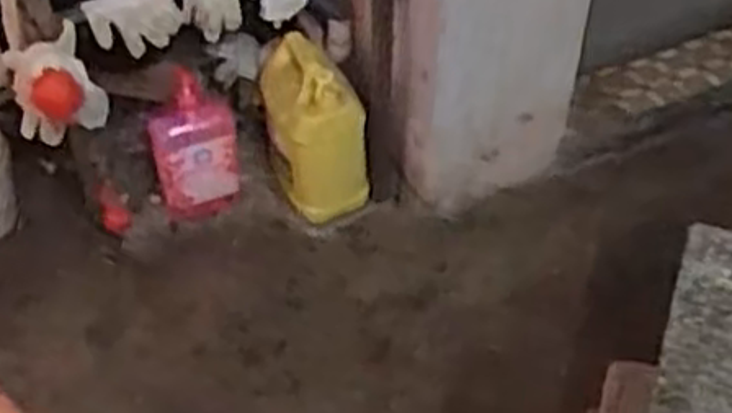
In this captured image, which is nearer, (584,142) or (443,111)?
(443,111)

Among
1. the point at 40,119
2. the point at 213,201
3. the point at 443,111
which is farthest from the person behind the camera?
the point at 213,201

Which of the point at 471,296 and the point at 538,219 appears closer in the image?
the point at 471,296

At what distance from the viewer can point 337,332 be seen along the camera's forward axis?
182.1 cm

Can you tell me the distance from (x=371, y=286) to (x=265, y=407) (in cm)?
28.4

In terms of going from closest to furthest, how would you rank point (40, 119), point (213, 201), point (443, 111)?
point (40, 119) → point (443, 111) → point (213, 201)

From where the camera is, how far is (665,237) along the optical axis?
1.936 meters

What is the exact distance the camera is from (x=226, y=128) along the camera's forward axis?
1.852m

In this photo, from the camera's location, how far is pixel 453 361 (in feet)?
5.715

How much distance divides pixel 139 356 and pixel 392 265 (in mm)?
452

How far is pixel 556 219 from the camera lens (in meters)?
2.015

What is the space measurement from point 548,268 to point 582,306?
109mm

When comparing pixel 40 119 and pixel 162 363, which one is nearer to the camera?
pixel 40 119

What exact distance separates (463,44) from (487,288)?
1.352 ft

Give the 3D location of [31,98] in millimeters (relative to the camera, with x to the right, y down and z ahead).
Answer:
(-474, -153, 1577)

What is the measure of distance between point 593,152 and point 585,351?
1.779ft

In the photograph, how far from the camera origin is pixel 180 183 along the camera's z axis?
6.339 ft

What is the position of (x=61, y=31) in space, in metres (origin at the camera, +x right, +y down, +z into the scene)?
(-0.465, -0.267, 1.701)

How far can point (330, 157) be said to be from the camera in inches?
71.60

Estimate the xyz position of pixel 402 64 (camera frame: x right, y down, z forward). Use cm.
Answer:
(5.9, -22.8, 178.3)

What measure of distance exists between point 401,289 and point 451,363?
7.04 inches

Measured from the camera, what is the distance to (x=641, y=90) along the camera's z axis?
81.41 inches

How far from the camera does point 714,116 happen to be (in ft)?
6.878
